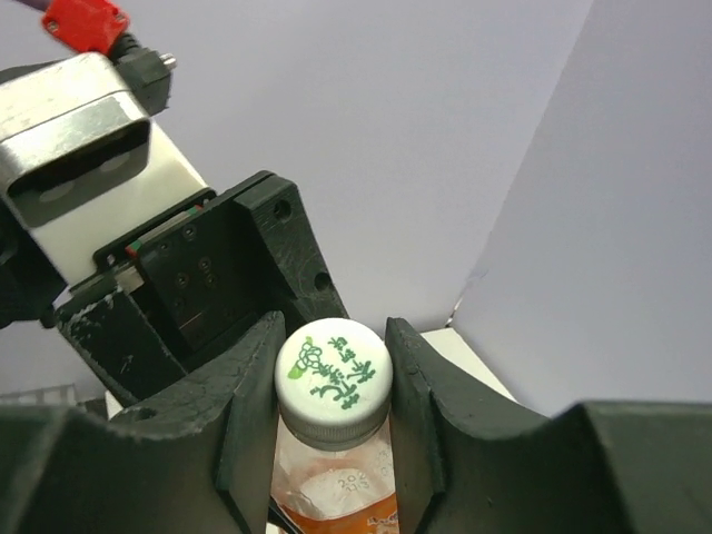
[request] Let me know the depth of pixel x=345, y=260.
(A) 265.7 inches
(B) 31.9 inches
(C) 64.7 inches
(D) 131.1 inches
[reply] B
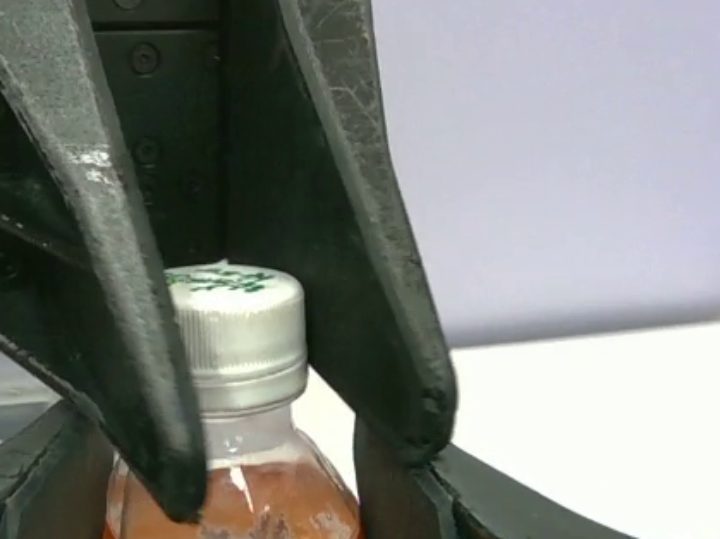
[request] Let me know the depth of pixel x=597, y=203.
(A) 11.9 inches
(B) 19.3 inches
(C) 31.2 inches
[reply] C
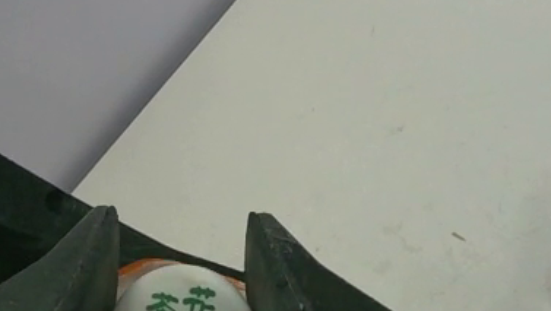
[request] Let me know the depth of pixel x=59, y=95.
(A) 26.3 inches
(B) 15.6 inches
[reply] A
